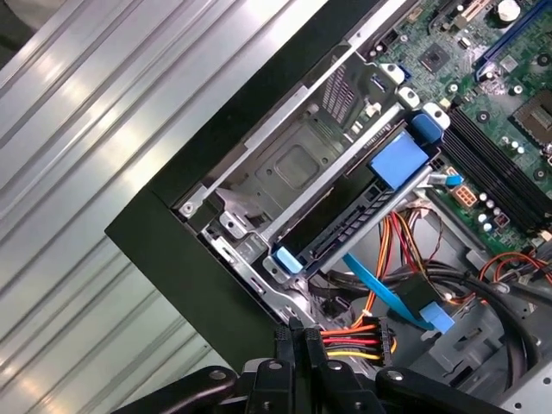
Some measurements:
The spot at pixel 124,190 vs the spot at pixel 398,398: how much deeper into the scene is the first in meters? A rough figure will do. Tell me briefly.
About 0.27 meters.
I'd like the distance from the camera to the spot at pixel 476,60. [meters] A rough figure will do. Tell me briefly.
It's about 0.32 meters away.
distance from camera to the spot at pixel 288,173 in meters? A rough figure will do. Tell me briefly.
Somewhere near 0.35 meters.
